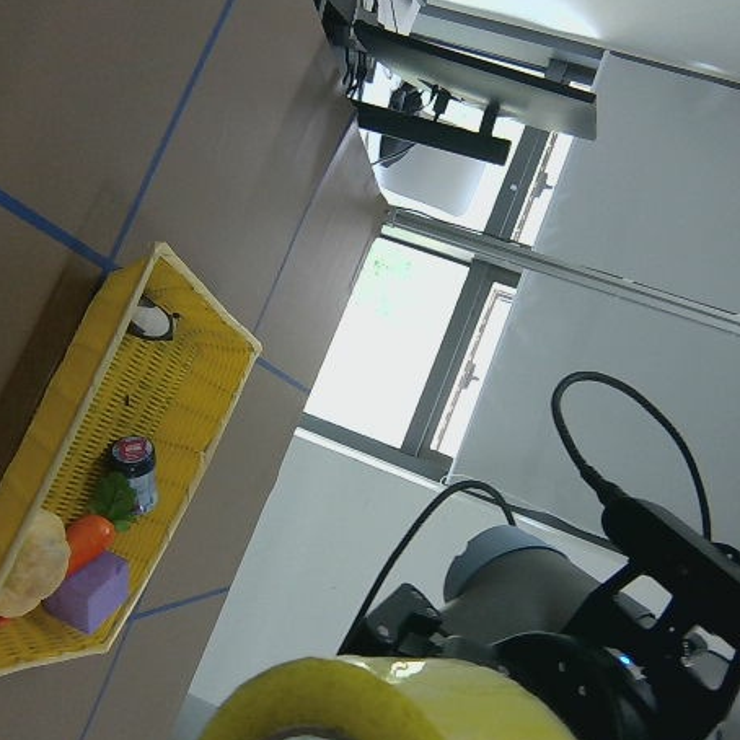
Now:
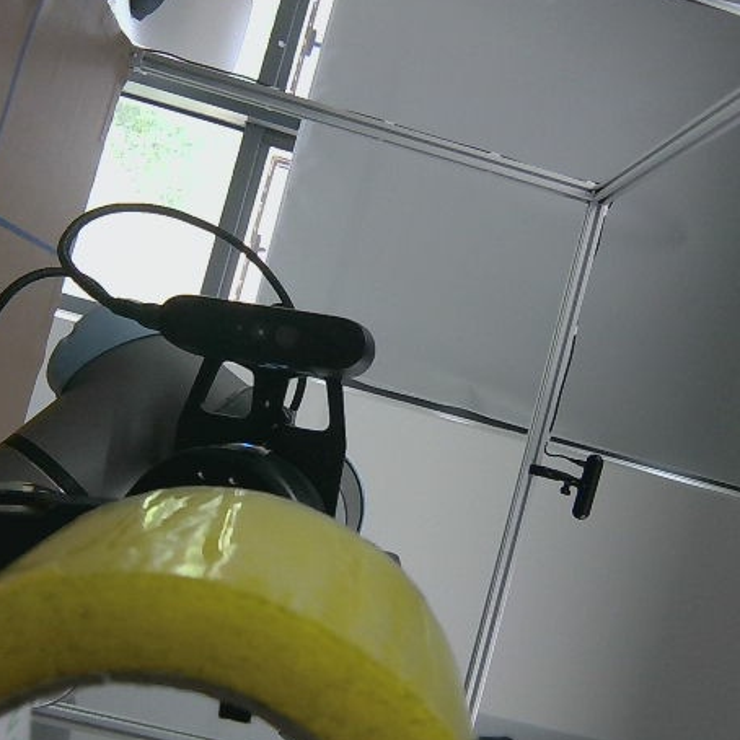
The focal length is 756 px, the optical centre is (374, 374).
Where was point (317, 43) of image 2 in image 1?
[548, 185]
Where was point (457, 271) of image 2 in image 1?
[680, 418]
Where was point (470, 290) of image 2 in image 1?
[694, 440]
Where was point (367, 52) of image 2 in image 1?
[598, 197]
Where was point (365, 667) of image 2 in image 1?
out of view
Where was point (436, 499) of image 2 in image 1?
hidden
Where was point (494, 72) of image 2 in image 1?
[733, 217]
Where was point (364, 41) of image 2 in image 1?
[596, 186]
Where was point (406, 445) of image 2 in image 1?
hidden
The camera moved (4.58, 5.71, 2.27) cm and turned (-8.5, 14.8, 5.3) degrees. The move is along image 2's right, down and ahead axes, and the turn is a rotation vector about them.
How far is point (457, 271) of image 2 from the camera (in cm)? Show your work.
In image 1: (680, 418)
Lens distortion: small
Without the rotation = (680, 418) rotated by (8.5, -14.8, -5.3) degrees = (468, 288)
Parallax in y = 288 - 271 = 17 px
Pixels from centre = 288 - 374 = -86 px
Depth = (focal length × move down - pixels from centre × move ahead) / parallax = (756 × 5.71 - (-86) × 2.27) / 17 = (4316.76 - (-195.22)) / 17 = 4511.98 / 17 = 265.4 cm
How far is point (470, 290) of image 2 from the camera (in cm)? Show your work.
In image 1: (694, 440)
Lens distortion: small
Without the rotation = (694, 440) rotated by (8.5, -14.8, -5.3) degrees = (482, 307)
Parallax in y = 307 - 290 = 17 px
Pixels from centre = 307 - 374 = -67 px
Depth = (focal length × move down - pixels from centre × move ahead) / parallax = (756 × 5.71 - (-67) × 2.27) / 17 = (4316.76 - (-152.09)) / 17 = 4468.85 / 17 = 262.9 cm
